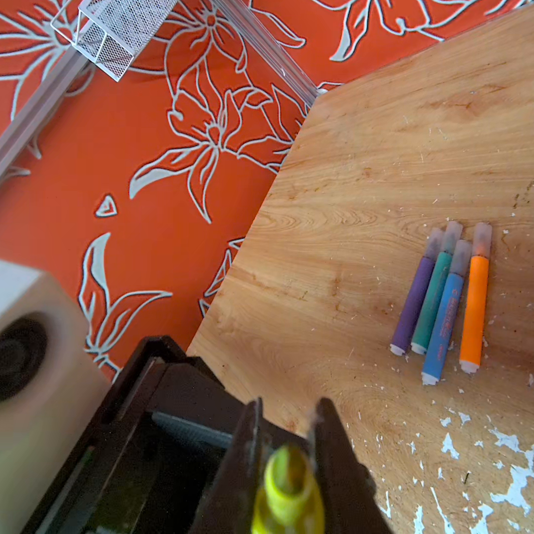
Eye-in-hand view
Question: where is the purple pen near [412, 308] relative to the blue pen near [443, 321] in camera left/right, up/down, forward/back terms?
Answer: Left 18 mm; up 4 mm; forward 30 mm

Question: Keeping the gripper fixed, which way in the image must the orange pen near [474, 308] be moved to line up with it: left or right?
A. left B. right
Answer: A.

